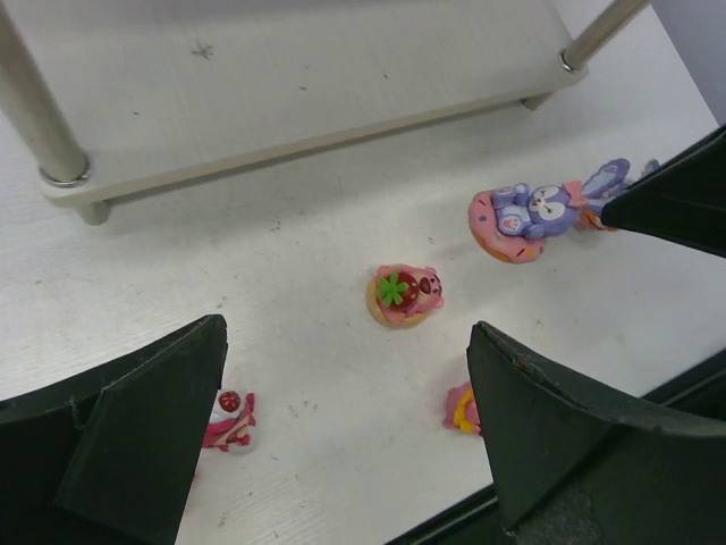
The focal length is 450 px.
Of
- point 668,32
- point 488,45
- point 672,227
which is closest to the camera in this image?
point 672,227

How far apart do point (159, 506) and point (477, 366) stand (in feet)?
0.306

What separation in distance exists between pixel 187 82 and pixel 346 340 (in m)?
0.228

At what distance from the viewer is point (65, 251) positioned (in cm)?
32.4

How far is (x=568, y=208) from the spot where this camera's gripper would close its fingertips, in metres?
0.197

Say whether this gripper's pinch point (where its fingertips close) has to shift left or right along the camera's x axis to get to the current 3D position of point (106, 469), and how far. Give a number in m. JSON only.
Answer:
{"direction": "left", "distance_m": 0.042}

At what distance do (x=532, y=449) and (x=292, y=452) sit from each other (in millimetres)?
272

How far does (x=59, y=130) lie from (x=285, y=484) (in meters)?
0.269

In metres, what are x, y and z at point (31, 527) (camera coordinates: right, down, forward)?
(-0.050, 0.038, 0.067)

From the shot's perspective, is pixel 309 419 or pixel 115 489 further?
pixel 309 419

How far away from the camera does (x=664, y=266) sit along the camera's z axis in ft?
1.646

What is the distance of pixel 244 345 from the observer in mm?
344

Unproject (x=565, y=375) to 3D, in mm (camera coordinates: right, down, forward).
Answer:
(44, 21, 96)

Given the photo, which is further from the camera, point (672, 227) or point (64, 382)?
point (672, 227)

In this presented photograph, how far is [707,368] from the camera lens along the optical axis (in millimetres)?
479

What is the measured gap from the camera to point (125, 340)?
320 mm

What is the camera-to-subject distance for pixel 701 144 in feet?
0.765

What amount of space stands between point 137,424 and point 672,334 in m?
0.545

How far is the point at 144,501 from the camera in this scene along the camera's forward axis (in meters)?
0.095

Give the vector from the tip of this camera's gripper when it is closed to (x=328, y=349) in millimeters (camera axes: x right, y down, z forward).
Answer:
(-21, 41, 213)

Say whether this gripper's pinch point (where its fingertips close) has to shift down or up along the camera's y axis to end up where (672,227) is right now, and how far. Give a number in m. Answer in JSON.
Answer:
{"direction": "up", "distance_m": 0.045}

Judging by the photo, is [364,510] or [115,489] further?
[364,510]

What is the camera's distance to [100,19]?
31.1 centimetres

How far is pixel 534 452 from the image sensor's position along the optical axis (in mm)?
93

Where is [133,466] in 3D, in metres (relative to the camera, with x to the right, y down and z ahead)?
(-0.046, 0.038, 0.090)

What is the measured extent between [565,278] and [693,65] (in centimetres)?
45.5

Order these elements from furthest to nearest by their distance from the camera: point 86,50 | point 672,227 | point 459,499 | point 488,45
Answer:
1. point 488,45
2. point 459,499
3. point 86,50
4. point 672,227
